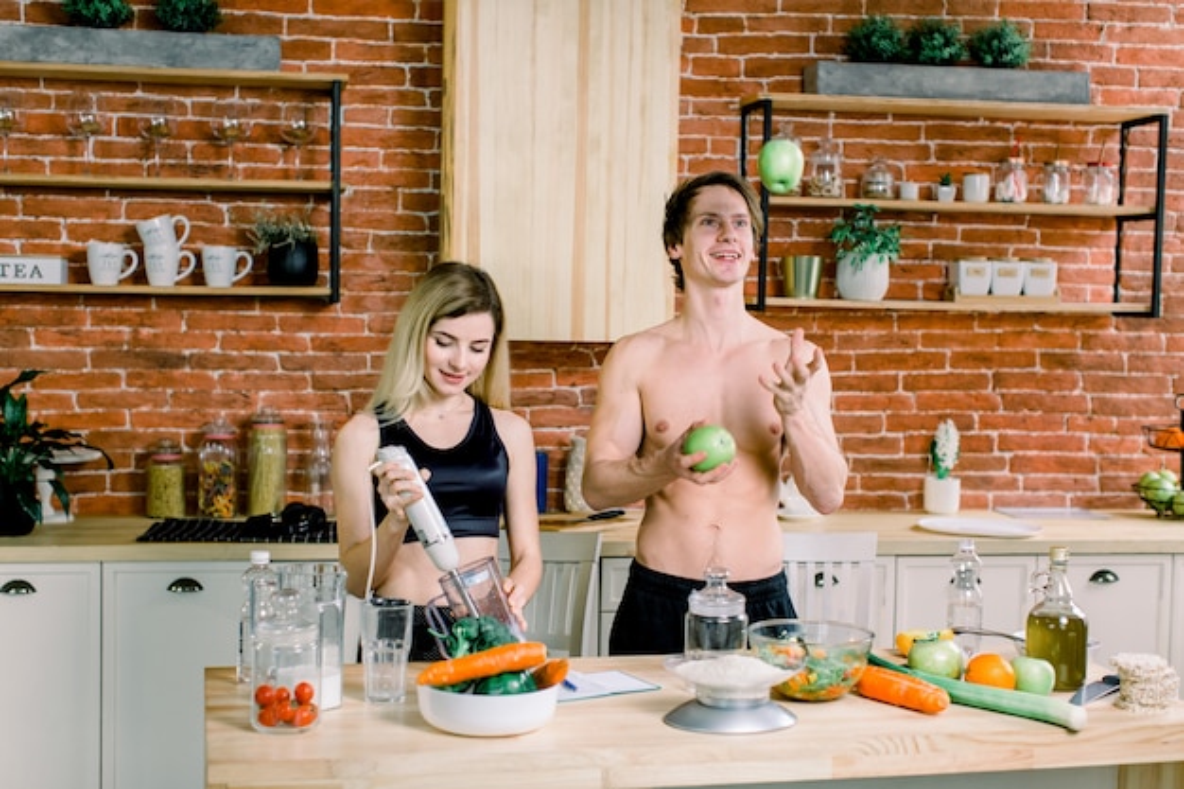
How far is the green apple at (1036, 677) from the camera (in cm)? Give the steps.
Opposite edges: (1014, 675), (1055, 675)
Real span: about 7.1 cm
Span in pixels = 1055 - 1014 = 41 px
Focal length: about 1400 px
Distance from the camera = focal length * real span / span in pixels = 1400 * 7.1 / 41 = 242.4 cm
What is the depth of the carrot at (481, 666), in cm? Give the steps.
Opposite edges: (416, 678), (546, 652)
Real span: about 20.5 cm
Span in pixels = sqrt((546 - 416)^2 + (678 - 652)^2) = 133 px
Distance from the camera = focal length * real span / span in pixels = 1400 * 20.5 / 133 = 215.8 cm
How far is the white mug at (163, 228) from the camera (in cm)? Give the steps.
Opposite edges: (135, 230), (190, 230)
Real span: about 17.2 cm
Span in pixels = 190 - 135 = 55 px
Distance from the camera = focal length * real span / span in pixels = 1400 * 17.2 / 55 = 437.8 cm
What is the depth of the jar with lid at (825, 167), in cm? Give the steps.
Opposite edges: (825, 137), (825, 198)
Real span: about 20.6 cm
Span in pixels = 198 - 137 = 61 px
Distance from the camera = focal length * real span / span in pixels = 1400 * 20.6 / 61 = 472.8 cm
